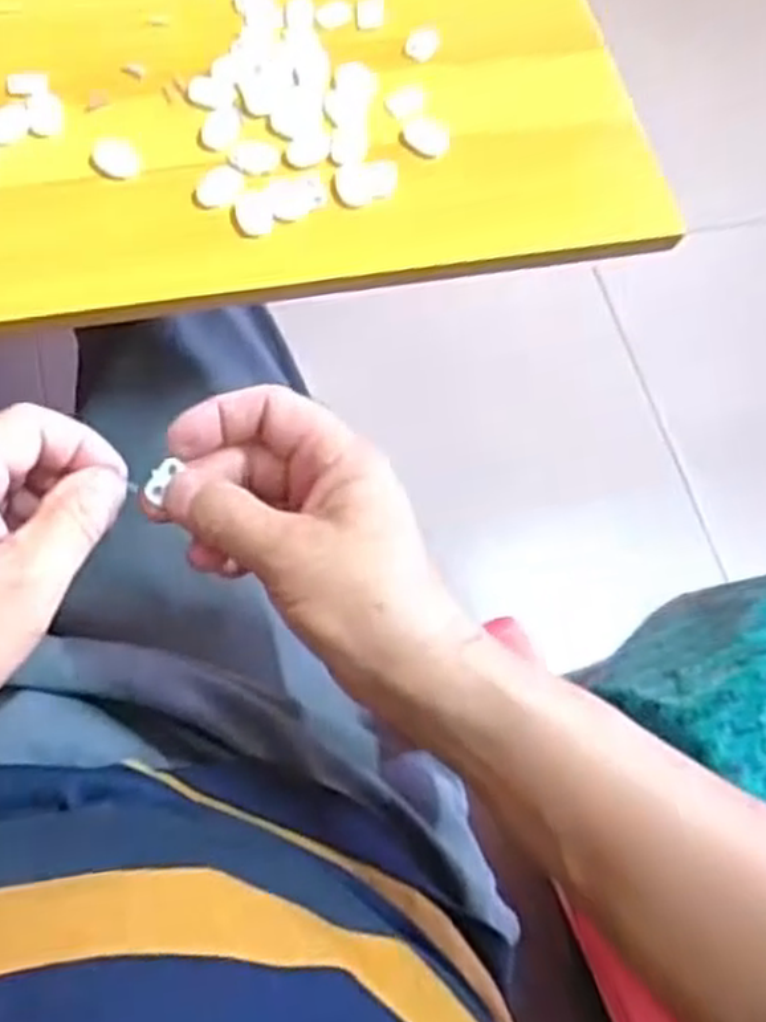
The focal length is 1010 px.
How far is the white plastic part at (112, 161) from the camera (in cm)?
49.6
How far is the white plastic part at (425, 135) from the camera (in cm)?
50.6
